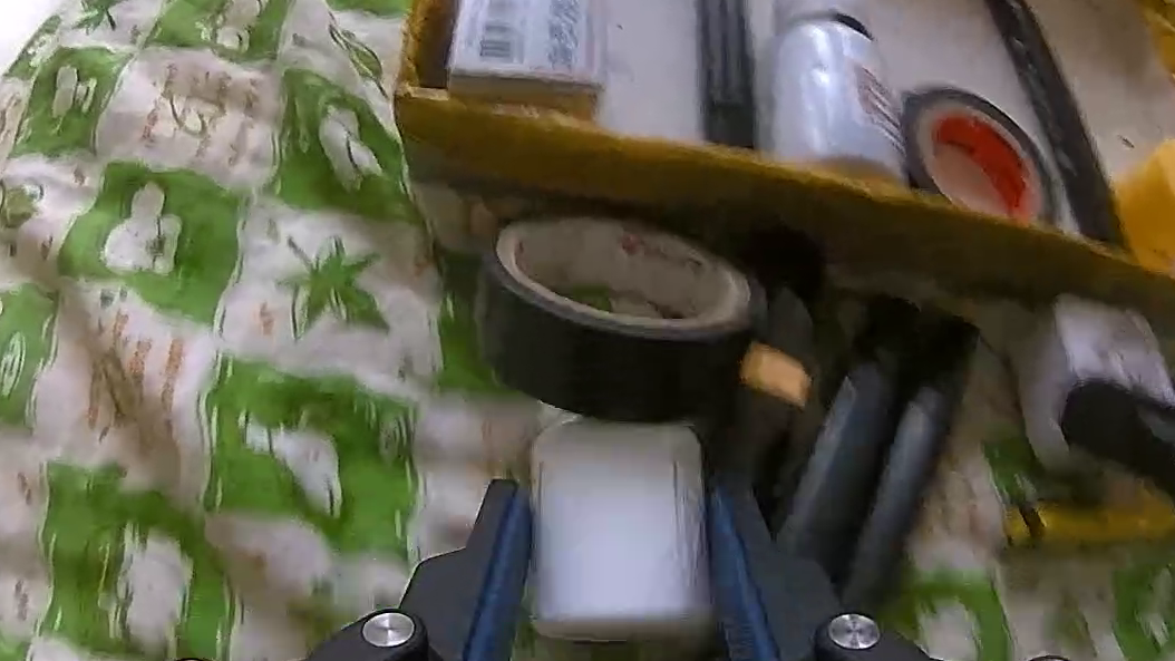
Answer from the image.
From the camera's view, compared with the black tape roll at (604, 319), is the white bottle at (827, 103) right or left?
Right
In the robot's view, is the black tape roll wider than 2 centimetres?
Yes
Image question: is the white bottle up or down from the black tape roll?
Up
